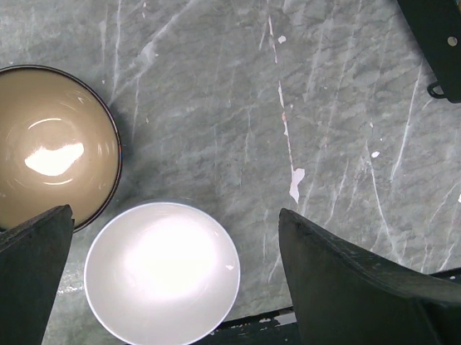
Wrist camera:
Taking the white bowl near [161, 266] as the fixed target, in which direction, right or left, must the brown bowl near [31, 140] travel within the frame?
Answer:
Right.
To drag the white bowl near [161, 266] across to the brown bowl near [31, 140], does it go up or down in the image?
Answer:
Up.
